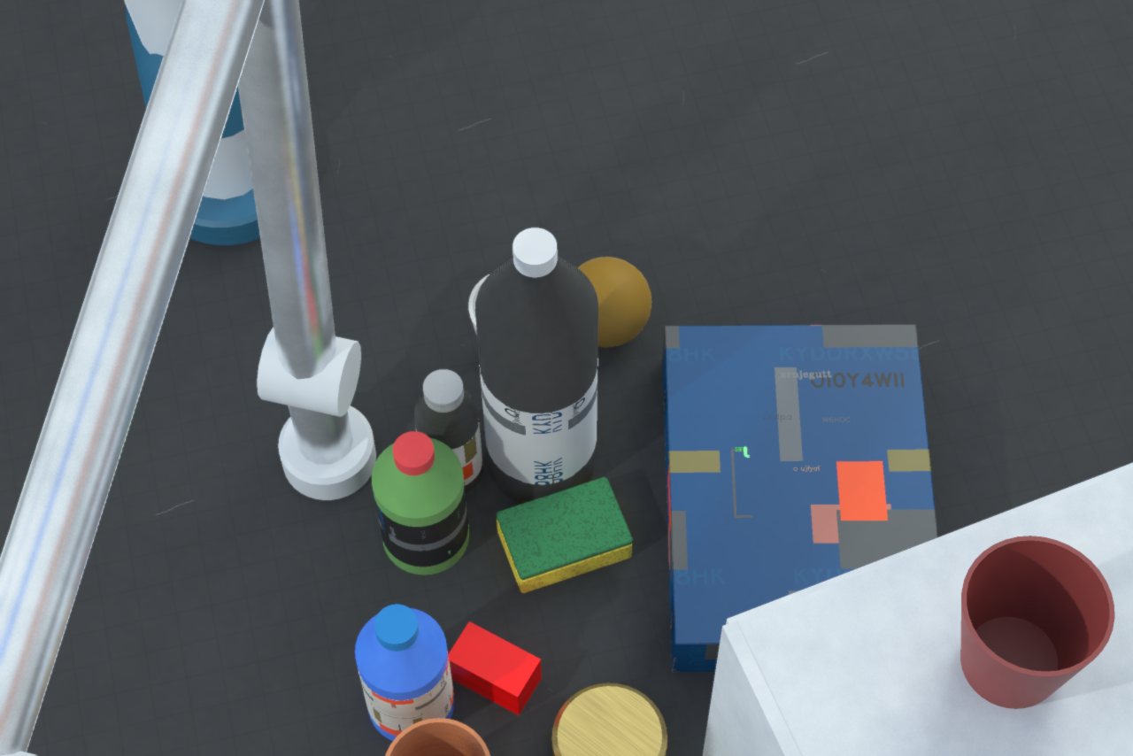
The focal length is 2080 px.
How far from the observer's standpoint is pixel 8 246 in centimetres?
178.5

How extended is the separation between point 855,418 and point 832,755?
439 millimetres

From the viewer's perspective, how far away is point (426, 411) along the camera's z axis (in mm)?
1573

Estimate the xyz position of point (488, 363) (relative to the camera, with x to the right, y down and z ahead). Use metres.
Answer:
(-0.056, -0.011, 1.497)

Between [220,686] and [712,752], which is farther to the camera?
[220,686]

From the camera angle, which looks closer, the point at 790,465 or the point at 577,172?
the point at 790,465

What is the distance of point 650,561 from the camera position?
163.5 cm

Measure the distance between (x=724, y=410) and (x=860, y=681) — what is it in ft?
1.331

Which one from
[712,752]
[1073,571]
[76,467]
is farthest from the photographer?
[712,752]

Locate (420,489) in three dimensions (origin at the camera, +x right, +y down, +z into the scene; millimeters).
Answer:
(-107, 82, 1533)

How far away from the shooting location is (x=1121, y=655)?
1.276m

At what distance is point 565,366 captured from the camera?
58.08 inches

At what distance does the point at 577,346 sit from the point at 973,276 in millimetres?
458

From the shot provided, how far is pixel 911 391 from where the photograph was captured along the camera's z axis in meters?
1.645

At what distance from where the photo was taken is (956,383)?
171.3 centimetres

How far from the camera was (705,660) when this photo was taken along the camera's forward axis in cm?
156.9

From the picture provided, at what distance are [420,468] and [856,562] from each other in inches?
13.33
